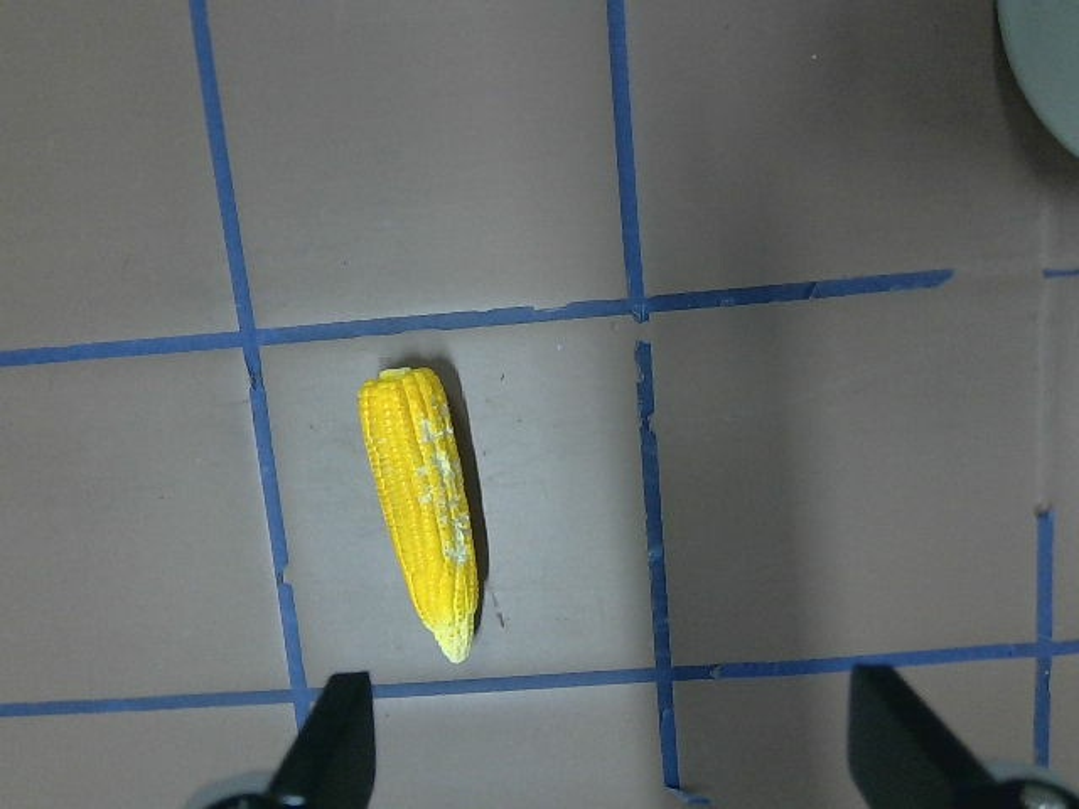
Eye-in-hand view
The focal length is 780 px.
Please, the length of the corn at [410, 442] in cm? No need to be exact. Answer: 18
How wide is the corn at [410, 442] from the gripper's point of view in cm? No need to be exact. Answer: 5
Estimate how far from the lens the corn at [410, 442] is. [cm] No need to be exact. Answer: 44
